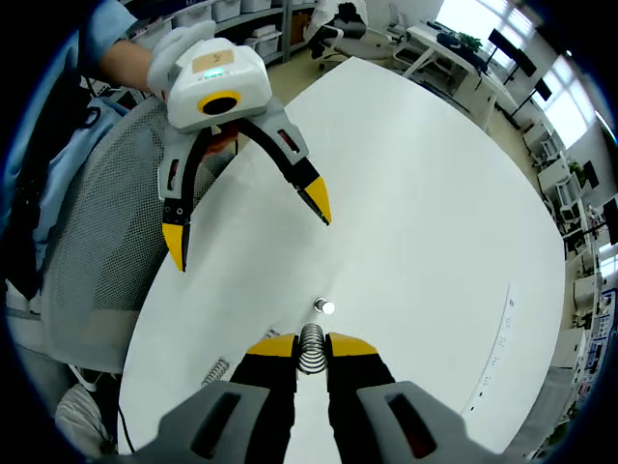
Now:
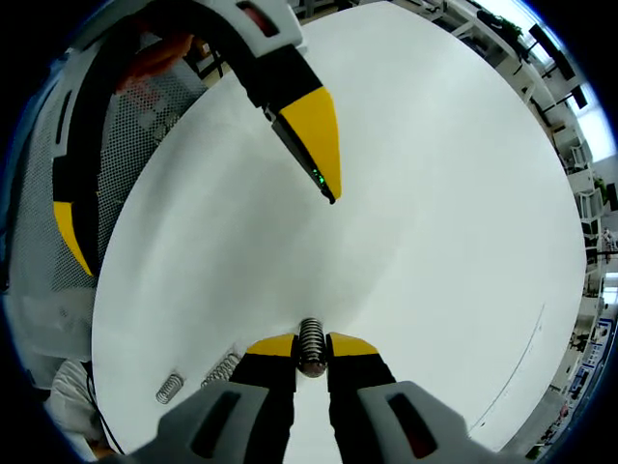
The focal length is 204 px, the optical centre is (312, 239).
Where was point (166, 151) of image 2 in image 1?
[211, 201]
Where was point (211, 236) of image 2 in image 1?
[254, 256]
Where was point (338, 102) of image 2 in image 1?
[323, 168]
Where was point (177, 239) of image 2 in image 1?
[228, 260]
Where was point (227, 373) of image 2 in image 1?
hidden
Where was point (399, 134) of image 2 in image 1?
[362, 184]
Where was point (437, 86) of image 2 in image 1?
[391, 139]
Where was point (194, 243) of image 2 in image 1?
[242, 261]
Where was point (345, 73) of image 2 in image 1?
[325, 144]
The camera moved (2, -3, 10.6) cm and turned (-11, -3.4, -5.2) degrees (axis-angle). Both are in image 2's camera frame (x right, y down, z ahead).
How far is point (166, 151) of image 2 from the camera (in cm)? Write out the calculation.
Match in image 1: (211, 201)
Lens distortion: too large to triangulate
Depth ≈ 14.7 cm
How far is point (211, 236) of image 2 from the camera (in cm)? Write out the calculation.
Match in image 1: (254, 256)
Lens distortion: too large to triangulate
Depth ≈ 14.4 cm
